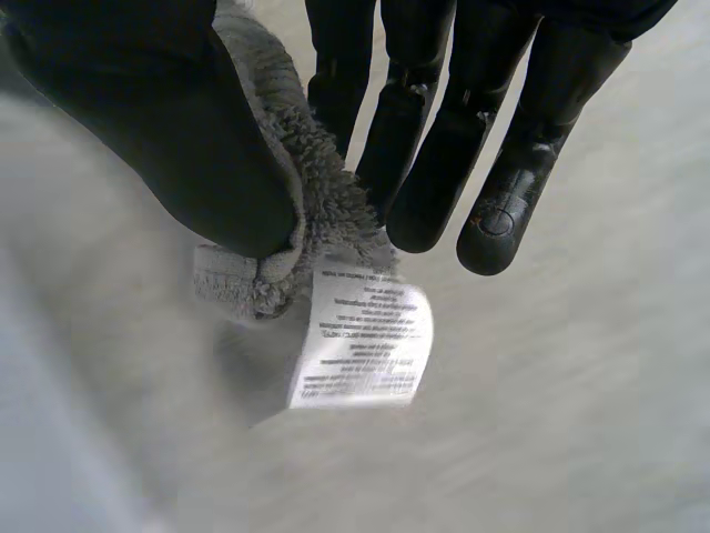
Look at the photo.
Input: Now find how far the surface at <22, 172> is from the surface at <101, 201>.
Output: around 12.2 cm
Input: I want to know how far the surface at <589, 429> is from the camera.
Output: around 53.5 cm
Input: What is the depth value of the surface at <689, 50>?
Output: around 61.0 cm
